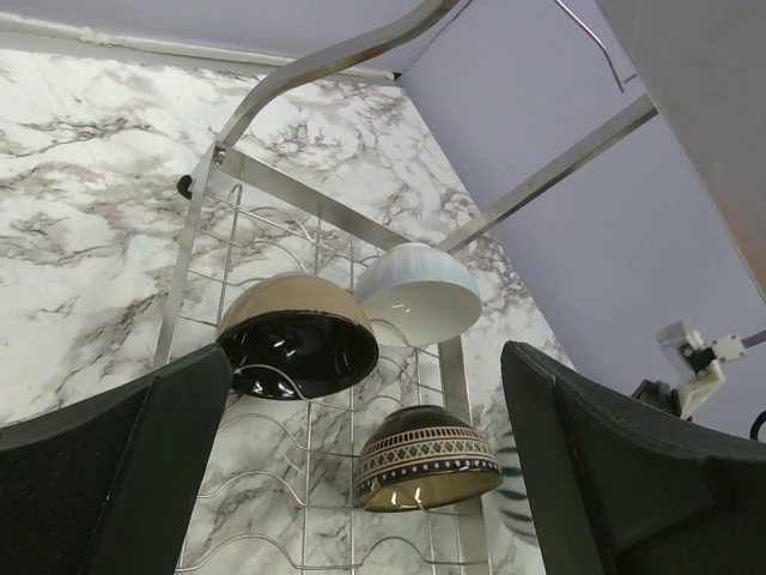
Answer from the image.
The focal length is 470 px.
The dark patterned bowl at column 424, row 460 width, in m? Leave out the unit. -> 0.096
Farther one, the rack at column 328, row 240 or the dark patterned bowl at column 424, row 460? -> rack
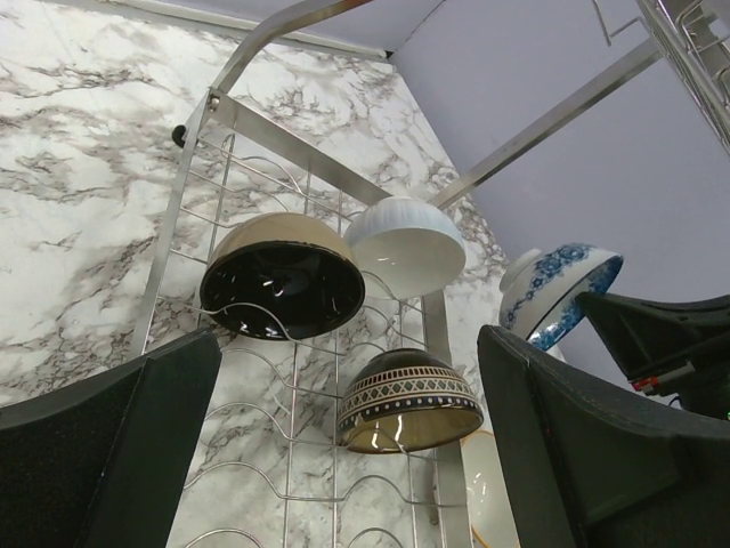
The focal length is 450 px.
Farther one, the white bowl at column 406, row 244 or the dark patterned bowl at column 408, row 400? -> white bowl
